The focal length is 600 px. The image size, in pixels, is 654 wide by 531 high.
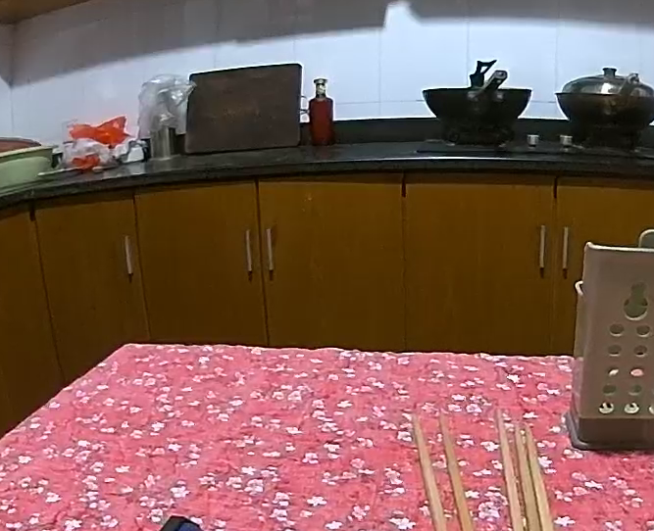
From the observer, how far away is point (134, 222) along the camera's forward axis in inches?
65.83

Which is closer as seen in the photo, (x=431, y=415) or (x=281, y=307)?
(x=431, y=415)

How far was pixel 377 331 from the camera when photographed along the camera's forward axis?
159.7 centimetres

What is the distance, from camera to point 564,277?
4.813 ft

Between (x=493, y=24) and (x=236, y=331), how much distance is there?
1299 millimetres

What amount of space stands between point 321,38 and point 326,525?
1953mm

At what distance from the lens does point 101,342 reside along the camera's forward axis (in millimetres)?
1784

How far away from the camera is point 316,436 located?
42.6 centimetres

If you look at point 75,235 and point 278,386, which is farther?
point 75,235

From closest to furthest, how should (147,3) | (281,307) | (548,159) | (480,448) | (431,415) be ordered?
(480,448) < (431,415) < (548,159) < (281,307) < (147,3)

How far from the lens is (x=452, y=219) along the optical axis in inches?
58.91

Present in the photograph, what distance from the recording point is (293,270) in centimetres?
160.6

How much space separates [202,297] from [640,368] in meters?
1.435

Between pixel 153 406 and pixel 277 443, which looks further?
pixel 153 406

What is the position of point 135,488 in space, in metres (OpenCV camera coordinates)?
(-0.132, 0.140, 0.368)

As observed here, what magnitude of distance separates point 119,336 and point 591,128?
1.529 m

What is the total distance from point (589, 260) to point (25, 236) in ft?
5.738

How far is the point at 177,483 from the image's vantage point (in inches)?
14.66

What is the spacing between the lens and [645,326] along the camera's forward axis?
0.346 m

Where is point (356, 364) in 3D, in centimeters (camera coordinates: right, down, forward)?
(2.6, 9.0, 54.8)

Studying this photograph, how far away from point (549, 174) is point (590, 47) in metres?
0.753

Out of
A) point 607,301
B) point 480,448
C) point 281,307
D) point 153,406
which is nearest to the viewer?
point 607,301

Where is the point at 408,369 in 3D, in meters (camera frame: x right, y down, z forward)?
(0.072, 0.093, 0.529)
